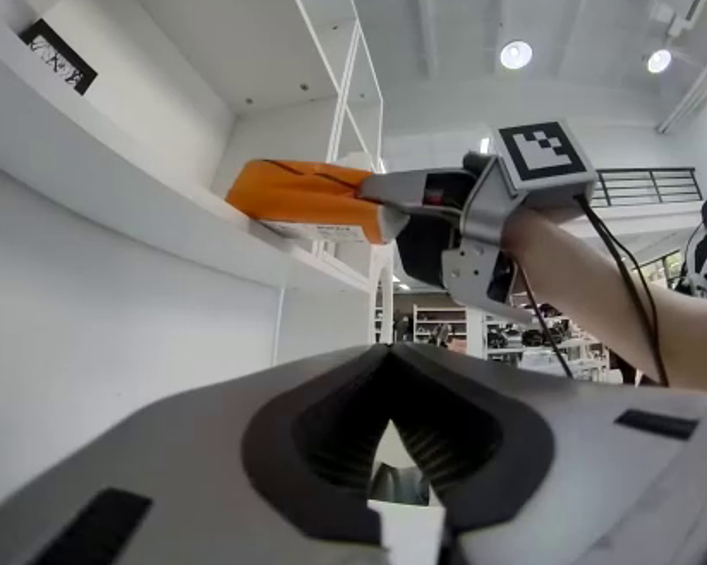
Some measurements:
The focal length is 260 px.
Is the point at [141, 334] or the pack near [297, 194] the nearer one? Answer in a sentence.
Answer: The pack near [297, 194] is closer to the camera.
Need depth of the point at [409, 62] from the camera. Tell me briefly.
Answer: Somewhere near 281 cm.
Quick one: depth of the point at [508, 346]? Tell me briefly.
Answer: Roughly 363 cm.
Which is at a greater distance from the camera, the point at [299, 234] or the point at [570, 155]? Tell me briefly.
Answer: The point at [299, 234].
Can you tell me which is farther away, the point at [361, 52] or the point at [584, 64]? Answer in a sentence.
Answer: My answer is the point at [584, 64].
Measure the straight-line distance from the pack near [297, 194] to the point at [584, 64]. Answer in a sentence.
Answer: It comes to 513 cm.
